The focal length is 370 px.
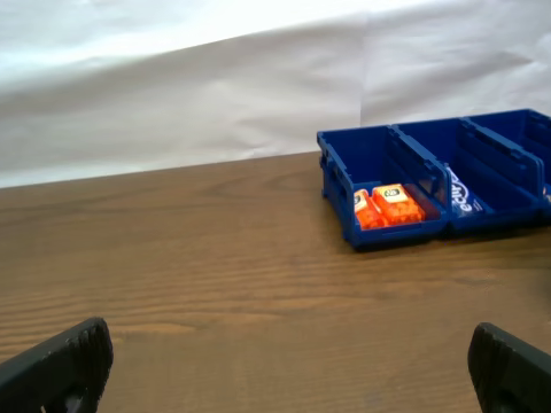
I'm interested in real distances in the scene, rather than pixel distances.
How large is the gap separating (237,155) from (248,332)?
1.183 ft

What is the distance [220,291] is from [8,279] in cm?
23.9

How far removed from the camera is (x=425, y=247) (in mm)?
394

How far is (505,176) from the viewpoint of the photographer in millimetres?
414

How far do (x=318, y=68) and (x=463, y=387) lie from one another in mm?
454

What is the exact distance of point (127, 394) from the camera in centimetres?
27.6

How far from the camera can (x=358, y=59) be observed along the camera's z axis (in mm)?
555

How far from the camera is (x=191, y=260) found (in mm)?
408

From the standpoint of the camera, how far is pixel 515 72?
0.597 m

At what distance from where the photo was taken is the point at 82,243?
1.486 feet

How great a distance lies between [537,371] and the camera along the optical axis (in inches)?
2.66

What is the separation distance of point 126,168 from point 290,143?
27.3cm

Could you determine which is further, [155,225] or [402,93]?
[402,93]

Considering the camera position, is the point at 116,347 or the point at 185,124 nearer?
the point at 116,347

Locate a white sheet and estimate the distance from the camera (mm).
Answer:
(153, 69), 543 mm

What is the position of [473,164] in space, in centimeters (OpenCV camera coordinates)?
(25.2, -5.3, 46.7)

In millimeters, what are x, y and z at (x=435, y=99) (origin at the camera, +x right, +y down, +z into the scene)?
(263, -176, 604)
